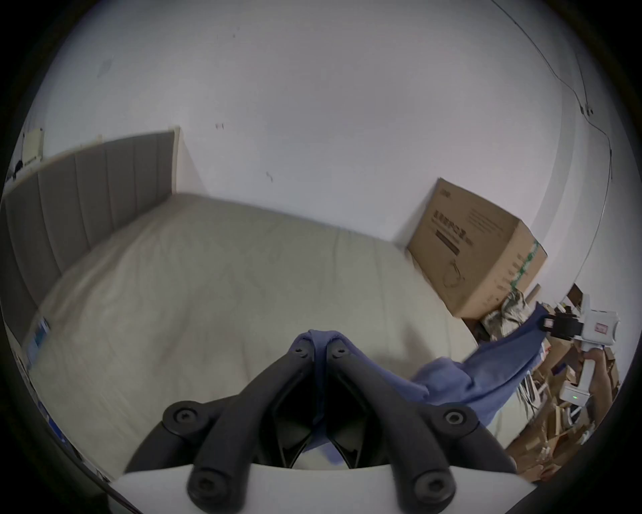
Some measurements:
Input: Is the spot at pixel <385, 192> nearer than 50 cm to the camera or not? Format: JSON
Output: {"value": false}
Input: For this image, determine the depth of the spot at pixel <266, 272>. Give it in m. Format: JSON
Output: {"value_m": 0.583}
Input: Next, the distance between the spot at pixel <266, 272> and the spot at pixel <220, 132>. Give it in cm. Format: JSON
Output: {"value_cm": 80.2}
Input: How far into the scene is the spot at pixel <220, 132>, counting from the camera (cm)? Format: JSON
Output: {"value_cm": 75.6}
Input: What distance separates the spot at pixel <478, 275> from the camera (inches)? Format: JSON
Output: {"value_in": 23.7}
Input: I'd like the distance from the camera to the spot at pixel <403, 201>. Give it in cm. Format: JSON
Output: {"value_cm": 101.2}
